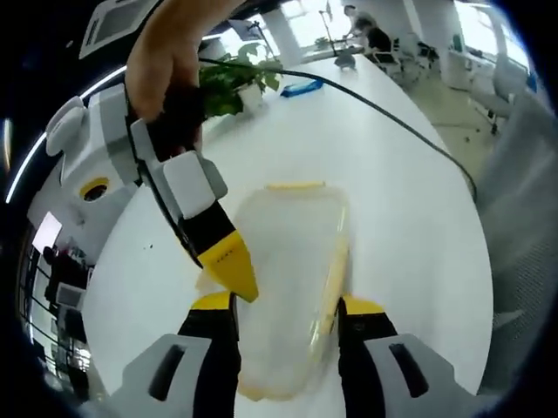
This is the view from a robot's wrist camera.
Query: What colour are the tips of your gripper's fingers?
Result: Yellow.
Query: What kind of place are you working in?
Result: It looks like a bright office or lab with desks, chairs and large windows.
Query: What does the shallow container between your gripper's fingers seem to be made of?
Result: It seems to be made of translucent plastic.
Query: What's the camera-distance offset of the potted green plant at (231, 87) beyond the white table at (392, 200) (metres)? Digits only.
Result: 0.301
